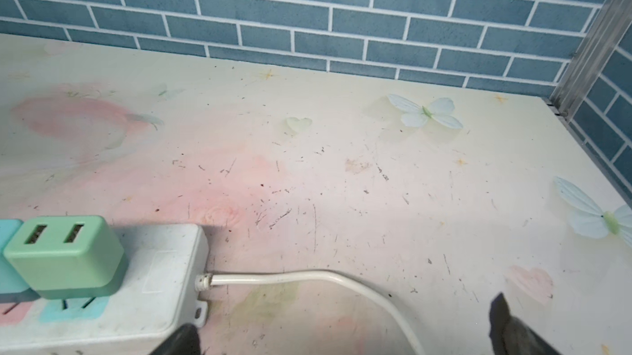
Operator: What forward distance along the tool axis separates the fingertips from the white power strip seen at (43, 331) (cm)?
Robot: 5
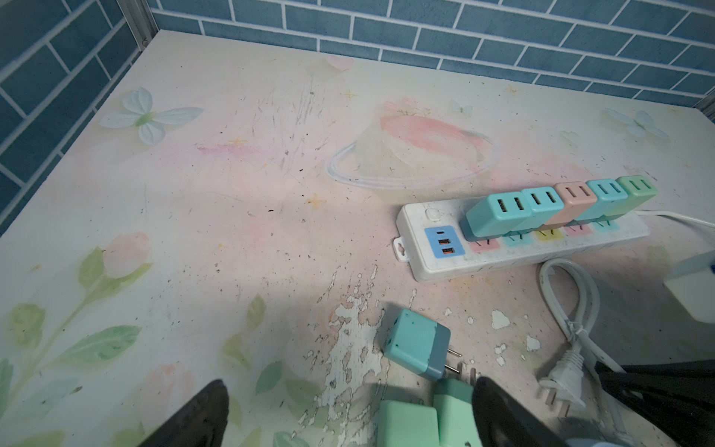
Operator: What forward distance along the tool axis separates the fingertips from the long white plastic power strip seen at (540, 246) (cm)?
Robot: 18
